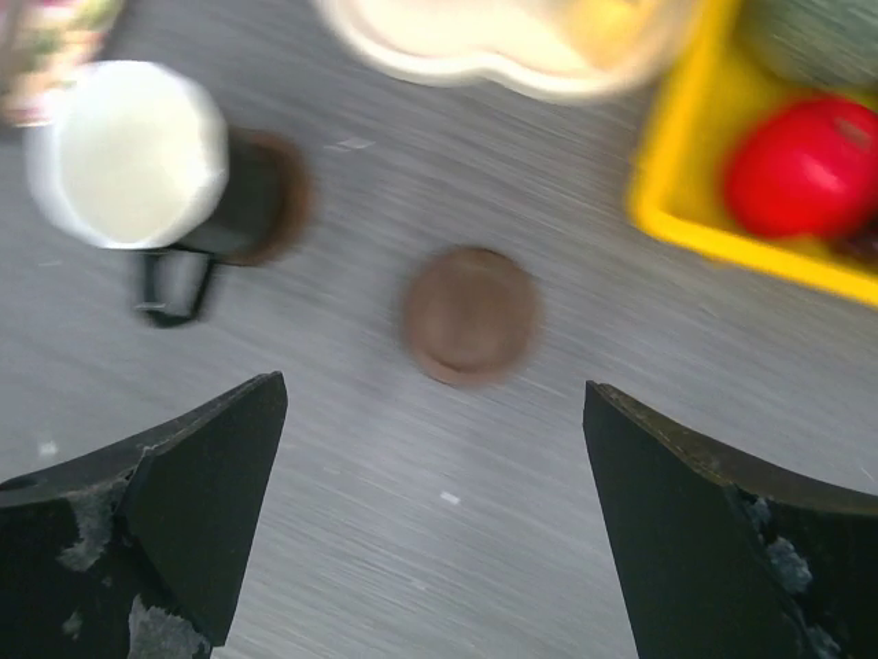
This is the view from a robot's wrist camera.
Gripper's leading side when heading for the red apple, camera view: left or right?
right

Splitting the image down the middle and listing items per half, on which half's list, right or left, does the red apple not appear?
left

